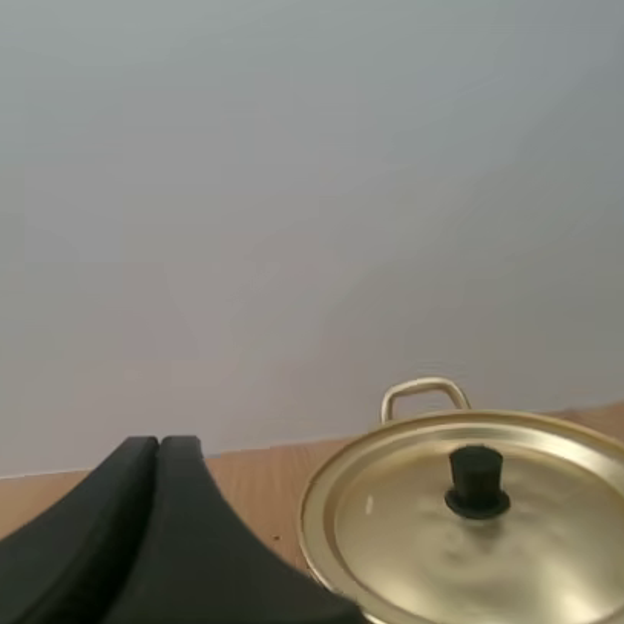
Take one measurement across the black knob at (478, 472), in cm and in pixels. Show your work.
True size ≈ 3.3 cm
Opposite edges: (478, 445), (478, 518)
Size in the image = 518 - 445 = 73 px
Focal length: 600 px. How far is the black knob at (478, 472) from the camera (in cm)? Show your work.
Distance from the camera = focal length * true size / size in the image = 600 * 3.3 / 73 = 27.1 cm
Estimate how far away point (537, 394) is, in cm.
47.8
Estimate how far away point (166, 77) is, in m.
0.409
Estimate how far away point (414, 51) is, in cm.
39.3
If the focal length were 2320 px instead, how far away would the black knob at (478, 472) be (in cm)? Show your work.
Distance from the camera = focal length * true size / size in the image = 2320 * 3.3 / 73 = 104.9 cm
